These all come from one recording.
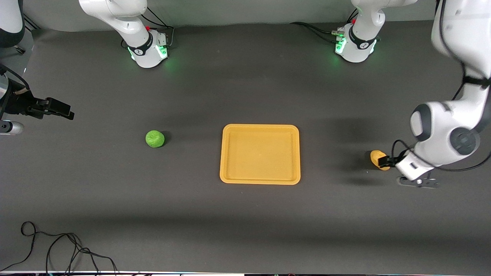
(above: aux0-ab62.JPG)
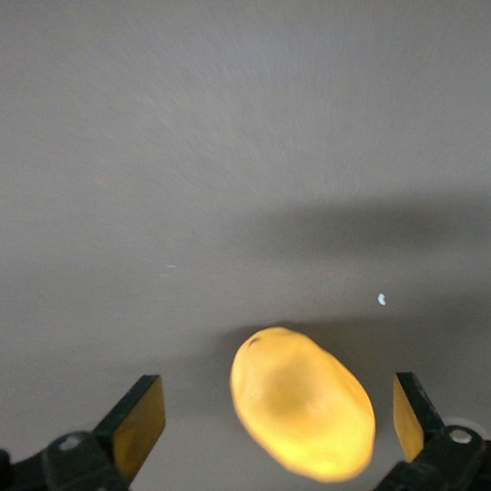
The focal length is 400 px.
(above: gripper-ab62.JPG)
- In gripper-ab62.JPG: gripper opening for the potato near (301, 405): 6.0 centimeters
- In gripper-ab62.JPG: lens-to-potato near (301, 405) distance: 19.5 centimeters
